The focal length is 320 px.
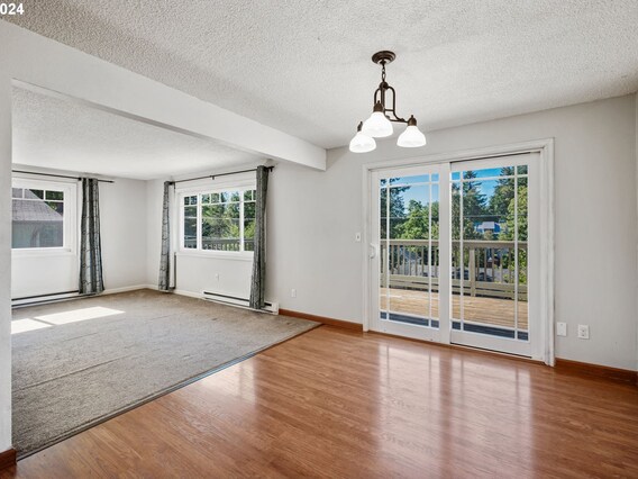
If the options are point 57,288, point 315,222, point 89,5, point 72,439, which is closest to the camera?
point 89,5

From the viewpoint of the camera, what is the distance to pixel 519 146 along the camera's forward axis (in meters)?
2.96

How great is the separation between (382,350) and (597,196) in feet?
8.01

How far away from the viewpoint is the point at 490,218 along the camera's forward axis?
3.19m

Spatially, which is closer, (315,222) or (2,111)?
(2,111)

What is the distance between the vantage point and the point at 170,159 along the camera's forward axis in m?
4.93

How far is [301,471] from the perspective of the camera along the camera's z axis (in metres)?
1.66

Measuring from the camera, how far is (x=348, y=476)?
1613mm

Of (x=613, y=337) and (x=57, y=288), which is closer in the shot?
(x=613, y=337)

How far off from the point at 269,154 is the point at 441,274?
2320mm

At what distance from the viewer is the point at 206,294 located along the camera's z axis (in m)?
5.85

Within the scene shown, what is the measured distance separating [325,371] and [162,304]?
381cm

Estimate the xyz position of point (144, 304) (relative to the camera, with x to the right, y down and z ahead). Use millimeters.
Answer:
(-2962, 1102, 5526)

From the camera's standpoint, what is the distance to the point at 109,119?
129 inches

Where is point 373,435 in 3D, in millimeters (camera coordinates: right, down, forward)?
(339, 1204, 1927)

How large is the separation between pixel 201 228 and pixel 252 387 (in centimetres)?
426

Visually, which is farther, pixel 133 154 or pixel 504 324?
pixel 133 154

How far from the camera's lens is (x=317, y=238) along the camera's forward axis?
4.42 meters

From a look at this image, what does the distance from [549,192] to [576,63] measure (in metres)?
1.14

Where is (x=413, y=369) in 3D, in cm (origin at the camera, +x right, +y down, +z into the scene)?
(88, 119, 287)

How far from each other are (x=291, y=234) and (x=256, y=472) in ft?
10.9

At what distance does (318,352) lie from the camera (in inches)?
130

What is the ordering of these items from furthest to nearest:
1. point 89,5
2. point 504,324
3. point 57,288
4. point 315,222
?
point 57,288
point 315,222
point 504,324
point 89,5
